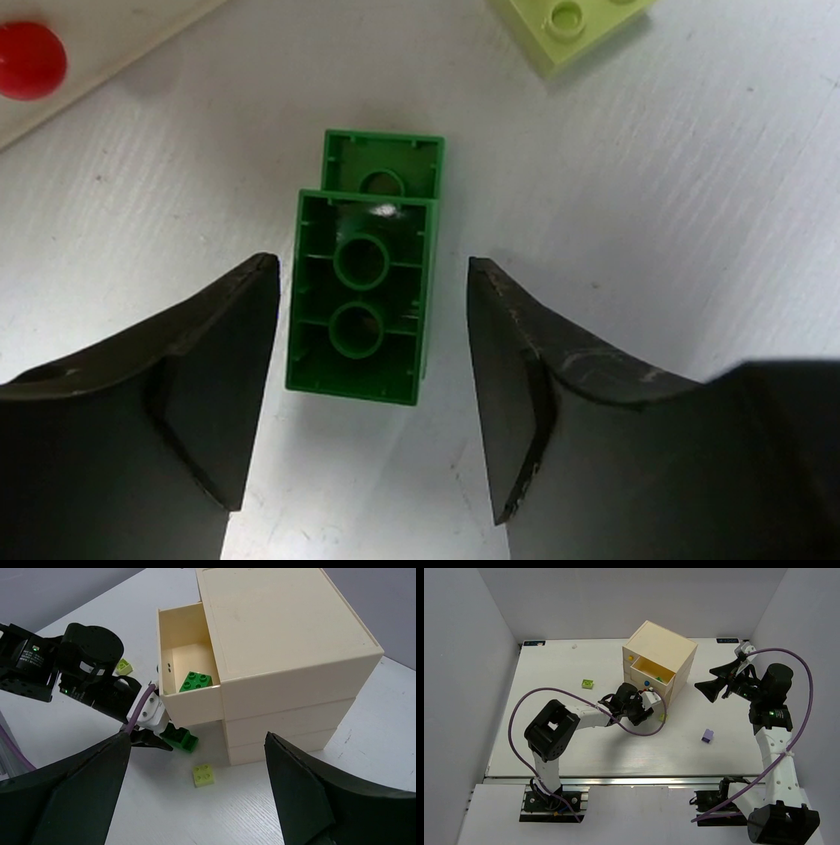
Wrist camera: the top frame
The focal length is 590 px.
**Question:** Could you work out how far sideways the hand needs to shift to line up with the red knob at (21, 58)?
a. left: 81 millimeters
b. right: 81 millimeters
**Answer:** a

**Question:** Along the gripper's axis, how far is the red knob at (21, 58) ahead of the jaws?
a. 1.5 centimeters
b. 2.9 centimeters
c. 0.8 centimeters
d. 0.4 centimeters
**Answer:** b

